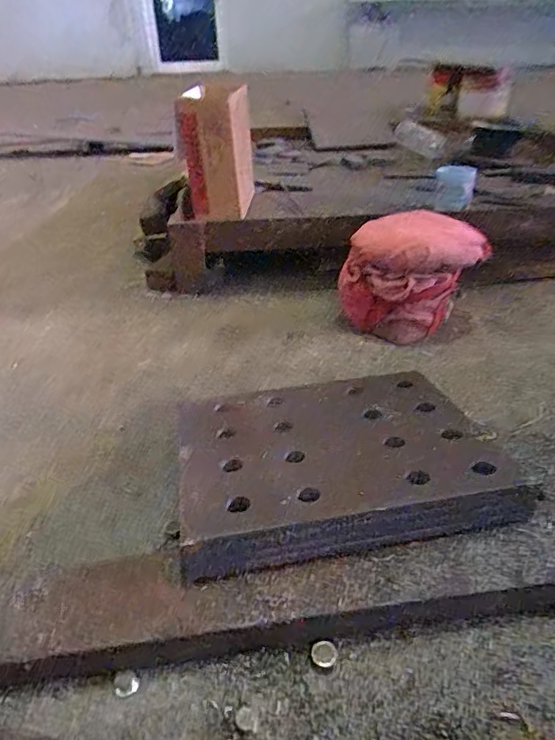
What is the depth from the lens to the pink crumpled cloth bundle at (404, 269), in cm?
95.3
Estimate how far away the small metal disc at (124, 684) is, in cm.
48.2
